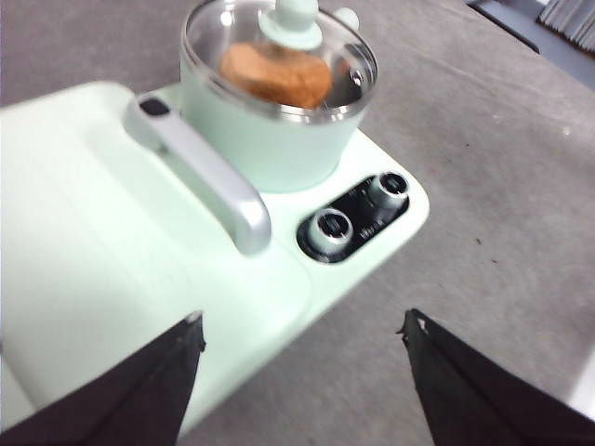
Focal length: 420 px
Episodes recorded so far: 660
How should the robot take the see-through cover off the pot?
Grip the knob on top of the cover and lift it straight up.
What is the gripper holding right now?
Nothing, it is empty.
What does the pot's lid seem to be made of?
It seems to be clear glass or plastic with a metal-looking rim.
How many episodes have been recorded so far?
So far, 660 episodes have been recorded.
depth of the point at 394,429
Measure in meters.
Somewhere near 0.329 m.
